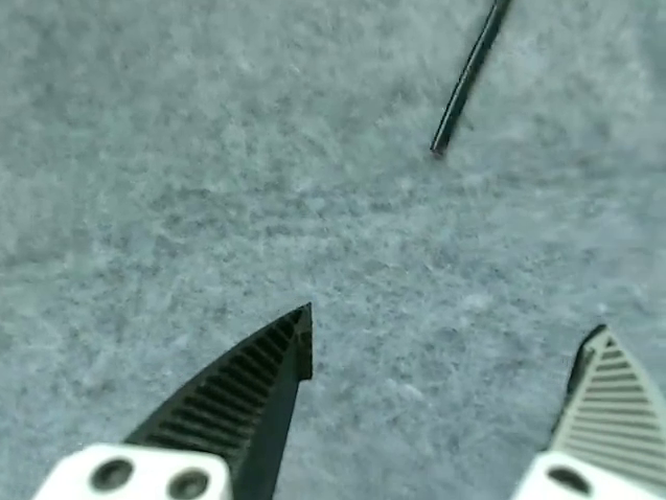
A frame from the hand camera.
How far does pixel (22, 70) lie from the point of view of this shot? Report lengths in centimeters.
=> roughly 16.3 cm
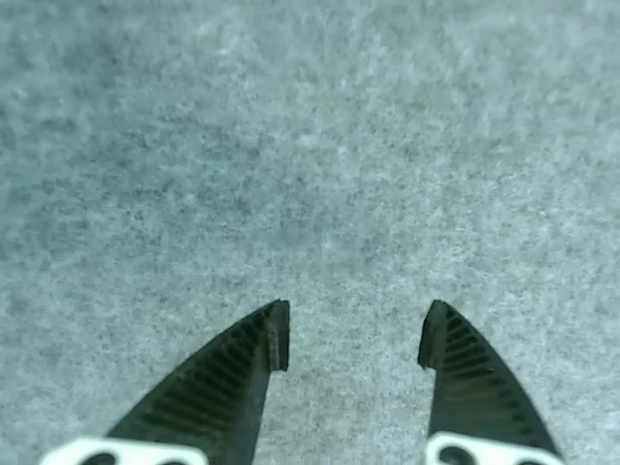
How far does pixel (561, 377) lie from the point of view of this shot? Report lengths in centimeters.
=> roughly 15.6 cm
